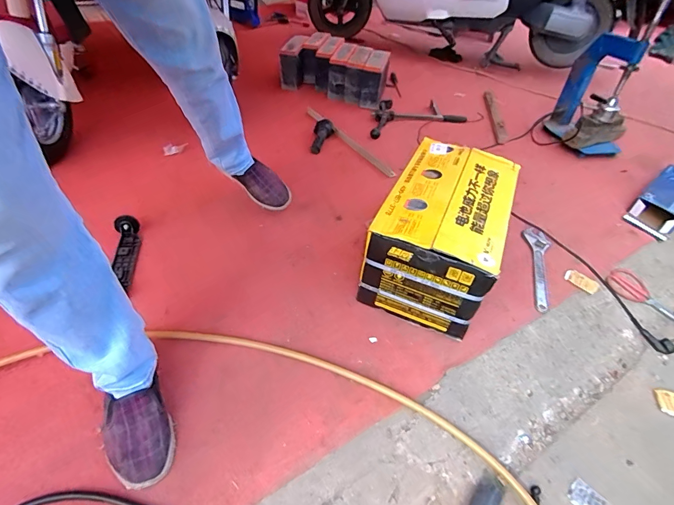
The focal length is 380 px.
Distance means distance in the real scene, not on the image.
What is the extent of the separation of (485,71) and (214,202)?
203.1 centimetres

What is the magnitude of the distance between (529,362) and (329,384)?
42.4cm

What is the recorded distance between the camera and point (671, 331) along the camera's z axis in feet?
2.93

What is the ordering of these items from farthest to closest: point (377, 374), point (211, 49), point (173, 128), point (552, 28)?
point (552, 28) > point (173, 128) > point (377, 374) > point (211, 49)

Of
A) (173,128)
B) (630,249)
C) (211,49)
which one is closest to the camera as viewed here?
(211,49)

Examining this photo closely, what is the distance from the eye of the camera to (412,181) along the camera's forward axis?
84.2 centimetres

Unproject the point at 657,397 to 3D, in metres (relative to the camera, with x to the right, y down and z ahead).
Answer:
(0.642, 0.292, 0.760)

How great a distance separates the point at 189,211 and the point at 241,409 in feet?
2.14

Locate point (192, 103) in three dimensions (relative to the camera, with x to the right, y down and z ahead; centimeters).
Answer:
(-26.8, -27.5, 69.7)

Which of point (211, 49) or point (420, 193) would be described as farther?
point (420, 193)

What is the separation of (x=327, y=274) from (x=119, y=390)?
0.49m

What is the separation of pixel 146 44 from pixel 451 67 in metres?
2.37

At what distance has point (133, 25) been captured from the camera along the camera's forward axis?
528 millimetres

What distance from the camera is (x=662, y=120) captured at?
74.98 inches

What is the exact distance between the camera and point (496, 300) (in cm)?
90.7

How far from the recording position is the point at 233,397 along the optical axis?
0.67m

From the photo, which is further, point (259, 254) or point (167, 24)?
point (259, 254)

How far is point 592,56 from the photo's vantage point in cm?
150.2

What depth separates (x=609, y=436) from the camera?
70.3cm

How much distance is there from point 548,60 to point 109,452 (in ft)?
8.73

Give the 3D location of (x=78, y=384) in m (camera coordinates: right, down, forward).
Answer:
(-0.464, 0.238, 0.665)

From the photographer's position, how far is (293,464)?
0.61 metres
